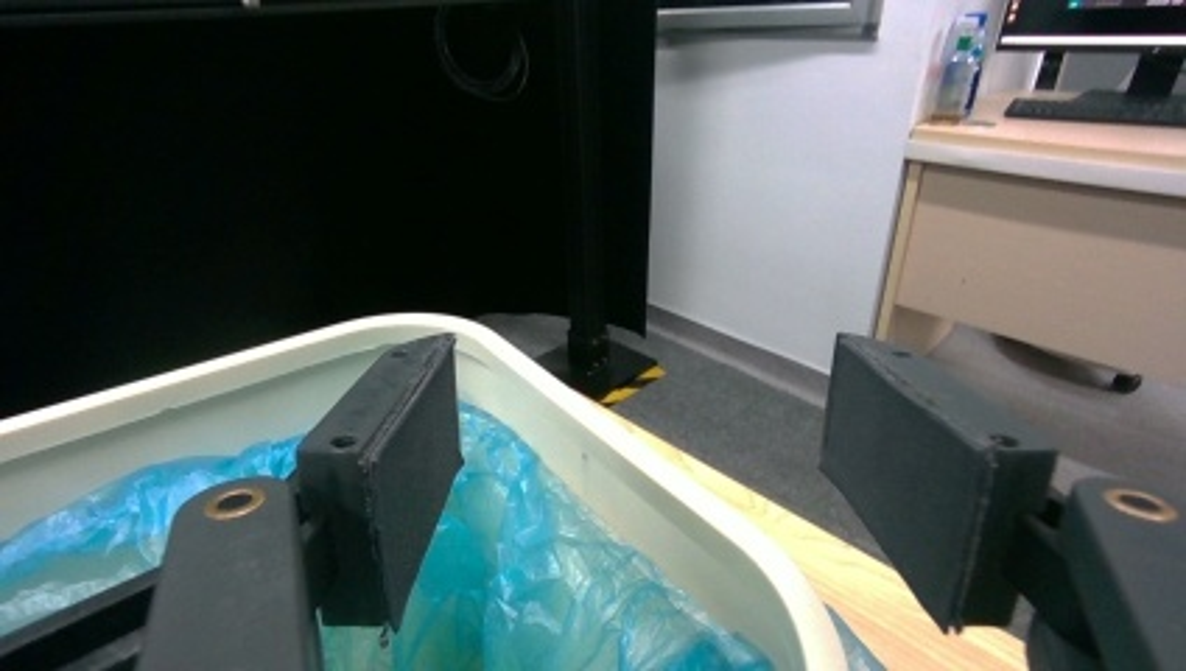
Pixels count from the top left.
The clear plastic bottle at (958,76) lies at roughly 122.9cm from the camera.
